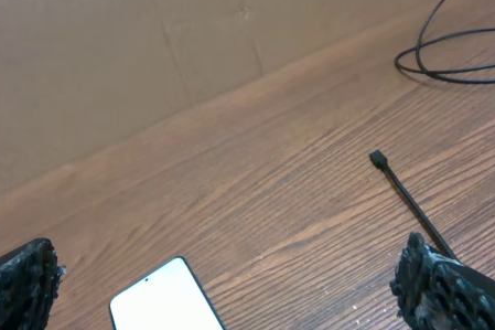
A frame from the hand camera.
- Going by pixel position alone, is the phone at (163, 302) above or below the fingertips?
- below
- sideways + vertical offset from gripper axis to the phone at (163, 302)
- left by 5.8 centimeters, down by 18.2 centimeters
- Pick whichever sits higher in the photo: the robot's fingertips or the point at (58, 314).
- the robot's fingertips
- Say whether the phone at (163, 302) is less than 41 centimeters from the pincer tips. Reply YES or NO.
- YES
